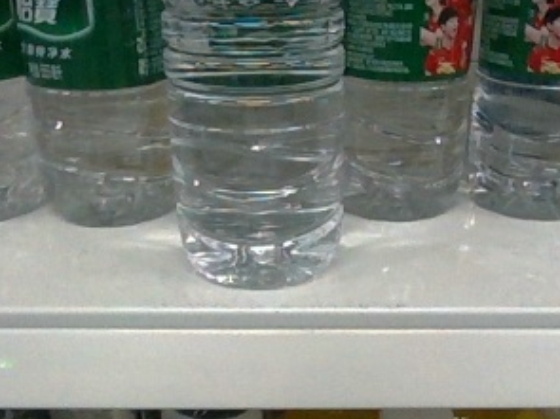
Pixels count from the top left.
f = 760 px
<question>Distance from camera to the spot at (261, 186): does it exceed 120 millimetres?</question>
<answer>Yes.</answer>
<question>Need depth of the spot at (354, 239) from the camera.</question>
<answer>About 327 millimetres.</answer>
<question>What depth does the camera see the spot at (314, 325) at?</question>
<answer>About 268 millimetres.</answer>
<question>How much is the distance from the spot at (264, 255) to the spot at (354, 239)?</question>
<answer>About 59 millimetres.</answer>
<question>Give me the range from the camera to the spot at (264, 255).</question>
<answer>About 282 millimetres.</answer>
